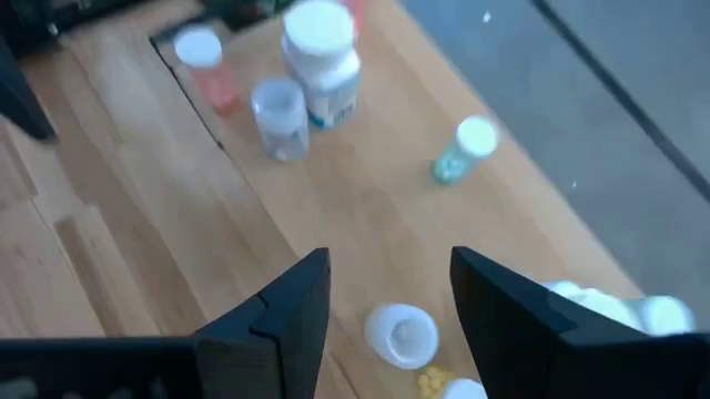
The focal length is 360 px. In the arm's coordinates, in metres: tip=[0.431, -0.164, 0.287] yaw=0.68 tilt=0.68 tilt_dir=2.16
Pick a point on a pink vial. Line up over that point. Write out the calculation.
Pink vial: pixel (206, 64)
Going straight down, the gripper lands at: (360, 292)
Offset right in the image ~ -0.101 m
Offset up in the image ~ 0.130 m
Image right, in the arm's axes = (cos(yaw), sin(yaw)) = (cos(0.68), sin(0.68)) = (0.778, 0.629)
Image up, in the arm's axes = (-sin(yaw), cos(yaw)) = (-0.629, 0.778)
Move = offset right * image right + offset up * image up = -0.101 * (0.778, 0.629) + 0.130 * (-0.629, 0.778) = (-0.160, 0.038) m
Target = tip + move = (0.431, -0.164) + (-0.160, 0.038) = (0.271, -0.126) m
Length of the move = sqrt((-0.160)**2 + 0.038**2) = 0.164 m
Lined up already (within 0.02 m)? 0.164 >= 0.02, so no
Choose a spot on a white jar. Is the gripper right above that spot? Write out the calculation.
White jar: pixel (322, 50)
Going straight down, the gripper lands at: (360, 292)
Offset right in the image ~ -0.029 m
Offset up in the image ~ 0.126 m
Image right, in the arm's axes = (cos(yaw), sin(yaw)) = (cos(0.68), sin(0.68)) = (0.778, 0.629)
Image up, in the arm's axes = (-sin(yaw), cos(yaw)) = (-0.629, 0.778)
Move = offset right * image right + offset up * image up = -0.029 * (0.778, 0.629) + 0.126 * (-0.629, 0.778) = (-0.102, 0.080) m
Target = tip + move = (0.431, -0.164) + (-0.102, 0.080) = (0.329, -0.084) m
Length of the move = sqrt((-0.102)**2 + 0.080**2) = 0.130 m
Lined up (within 0.02 m)? 0.130 >= 0.02, so no
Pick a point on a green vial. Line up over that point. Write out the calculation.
Green vial: pixel (463, 150)
Going straight down, the gripper lands at: (360, 292)
Offset right in the image ~ 0.059 m
Offset up in the image ~ 0.083 m
Image right, in the arm's axes = (cos(yaw), sin(yaw)) = (cos(0.68), sin(0.68)) = (0.778, 0.629)
Image up, in the arm's axes = (-sin(yaw), cos(yaw)) = (-0.629, 0.778)
Move = offset right * image right + offset up * image up = 0.059 * (0.778, 0.629) + 0.083 * (-0.629, 0.778) = (-0.006, 0.102) m
Target = tip + move = (0.431, -0.164) + (-0.006, 0.102) = (0.425, -0.062) m
Length of the move = sqrt((-0.006)**2 + 0.102**2) = 0.102 m
Lined up already (within 0.02 m)? 0.102 >= 0.02, so no
